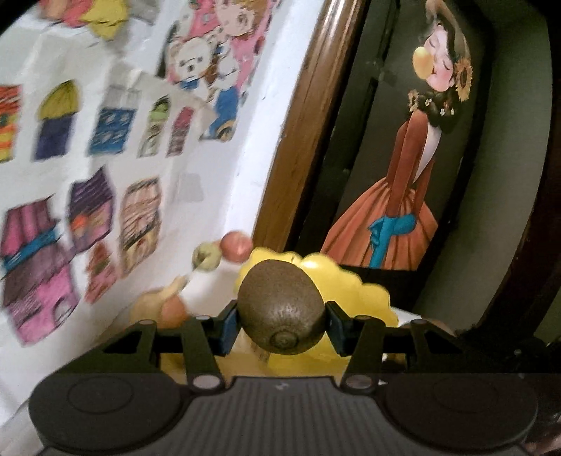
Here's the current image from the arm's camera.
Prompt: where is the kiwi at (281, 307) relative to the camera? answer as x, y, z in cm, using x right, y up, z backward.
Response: 0.0, -3.2, -12.5

